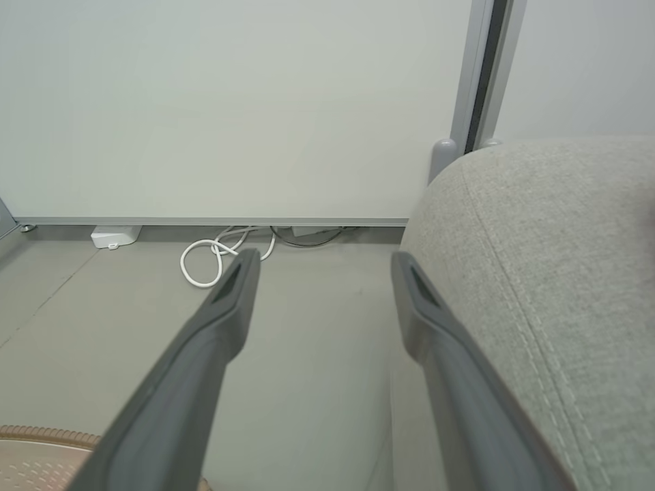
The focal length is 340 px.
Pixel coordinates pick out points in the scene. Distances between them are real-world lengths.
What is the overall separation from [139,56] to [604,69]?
28.21 inches

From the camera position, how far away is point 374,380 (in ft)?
1.582

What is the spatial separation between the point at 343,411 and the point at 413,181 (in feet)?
1.338

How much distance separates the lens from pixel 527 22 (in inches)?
17.75

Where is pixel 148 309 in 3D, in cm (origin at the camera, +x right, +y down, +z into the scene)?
(-32.9, 11.8, 60.7)

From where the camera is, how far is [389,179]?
0.619m

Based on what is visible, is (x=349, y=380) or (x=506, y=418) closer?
(x=506, y=418)

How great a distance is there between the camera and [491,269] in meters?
0.176

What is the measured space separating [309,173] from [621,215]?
509mm

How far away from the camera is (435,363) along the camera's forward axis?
72 millimetres

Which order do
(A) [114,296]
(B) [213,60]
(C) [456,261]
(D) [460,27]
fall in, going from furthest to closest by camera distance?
1. (A) [114,296]
2. (B) [213,60]
3. (D) [460,27]
4. (C) [456,261]

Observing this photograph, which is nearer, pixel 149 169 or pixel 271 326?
pixel 271 326

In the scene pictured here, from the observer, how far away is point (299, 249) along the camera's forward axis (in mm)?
734

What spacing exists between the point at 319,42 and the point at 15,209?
767 millimetres

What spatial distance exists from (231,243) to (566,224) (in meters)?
0.672

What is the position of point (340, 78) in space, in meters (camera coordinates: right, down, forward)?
(0.020, -0.263, 0.518)

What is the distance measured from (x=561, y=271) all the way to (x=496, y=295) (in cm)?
3.0

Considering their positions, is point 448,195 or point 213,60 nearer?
point 448,195

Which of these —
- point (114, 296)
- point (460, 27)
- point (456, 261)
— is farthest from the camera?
point (114, 296)

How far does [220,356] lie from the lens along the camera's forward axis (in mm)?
78

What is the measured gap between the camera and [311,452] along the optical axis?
0.410 m

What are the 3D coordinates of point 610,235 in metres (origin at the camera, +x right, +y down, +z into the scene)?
(0.136, -0.005, 0.156)

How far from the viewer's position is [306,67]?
0.512 metres
